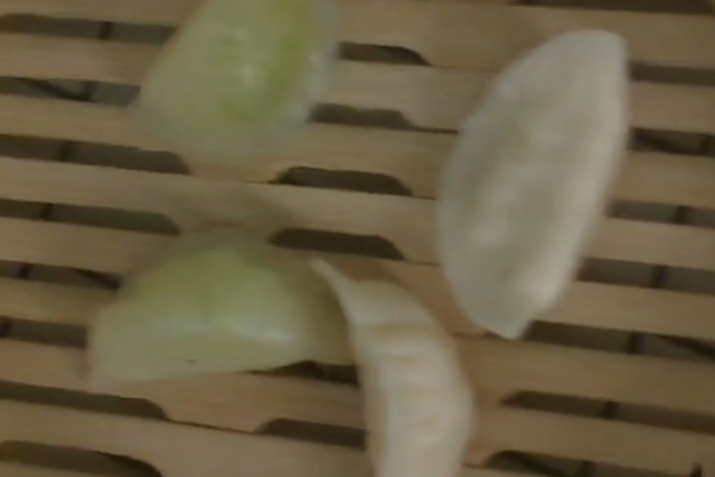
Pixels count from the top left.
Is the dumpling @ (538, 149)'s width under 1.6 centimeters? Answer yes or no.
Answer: no
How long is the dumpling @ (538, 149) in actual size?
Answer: Maybe 6.1 centimeters.
